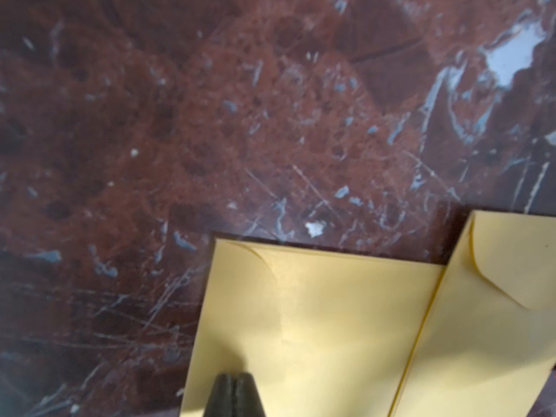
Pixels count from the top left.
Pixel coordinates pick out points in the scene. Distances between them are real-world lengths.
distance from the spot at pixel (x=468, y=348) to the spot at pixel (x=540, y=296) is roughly 3.9 cm
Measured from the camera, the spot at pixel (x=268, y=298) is 9.0 cm away.
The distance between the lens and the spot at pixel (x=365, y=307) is 10.6 cm.
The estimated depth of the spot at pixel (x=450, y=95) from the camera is 9.8 cm.
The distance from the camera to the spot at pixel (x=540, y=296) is 14.4 cm.
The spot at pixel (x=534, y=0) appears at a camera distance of 10.0 cm.
